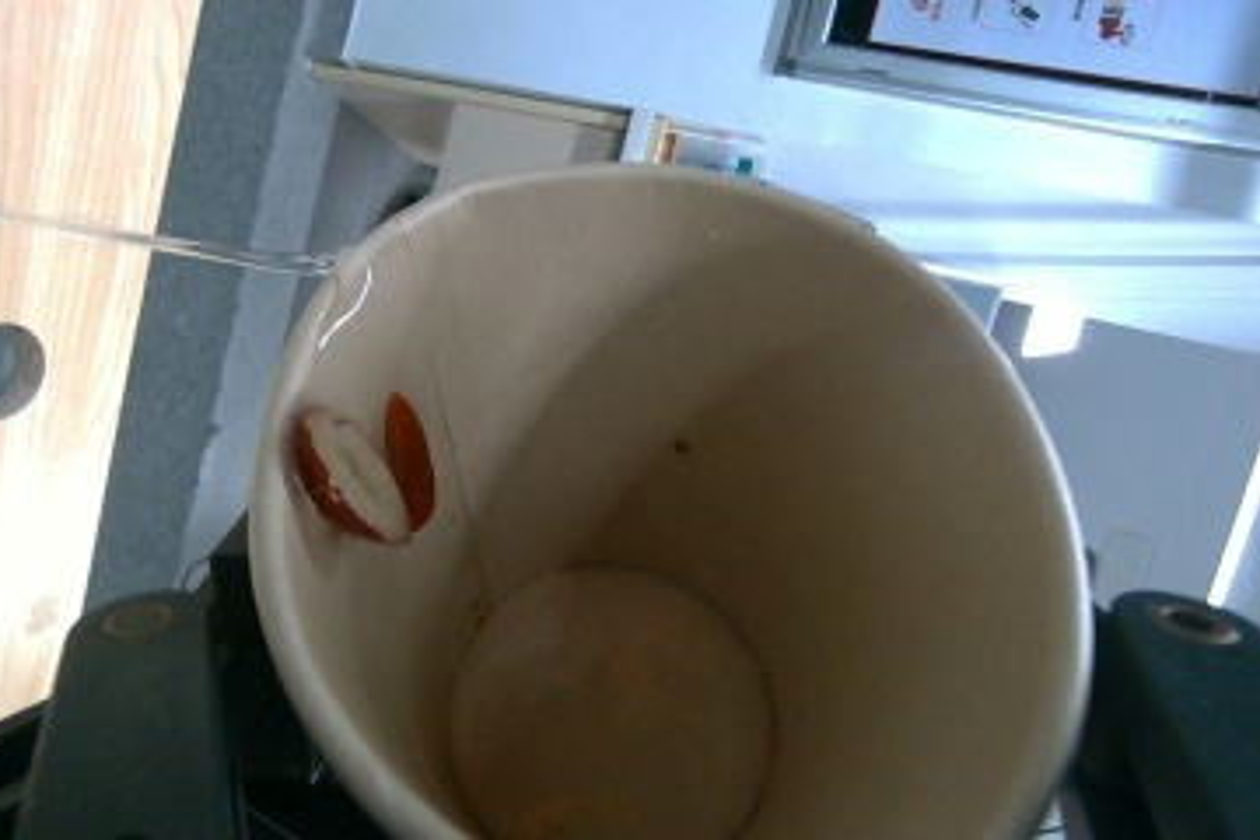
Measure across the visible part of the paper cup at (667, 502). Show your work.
Actual size ~ 7.5 cm
Endpoints: (253, 502), (1069, 502)
Apparent size = 1069 - 253 = 816 px
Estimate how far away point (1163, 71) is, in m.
1.231
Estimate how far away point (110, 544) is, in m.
1.345
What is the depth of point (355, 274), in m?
0.082
